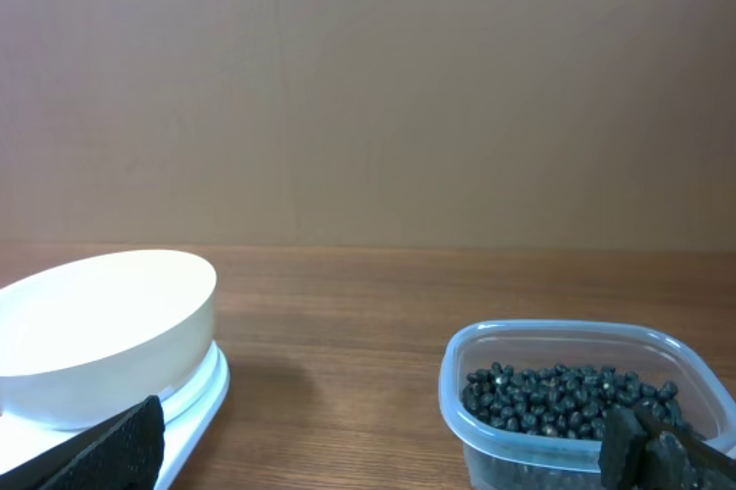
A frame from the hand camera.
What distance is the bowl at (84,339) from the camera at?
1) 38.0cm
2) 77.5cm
1
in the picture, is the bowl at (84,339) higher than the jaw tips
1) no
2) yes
2
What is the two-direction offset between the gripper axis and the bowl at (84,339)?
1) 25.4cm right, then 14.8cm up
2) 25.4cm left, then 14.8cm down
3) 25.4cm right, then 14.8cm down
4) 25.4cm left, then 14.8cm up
2
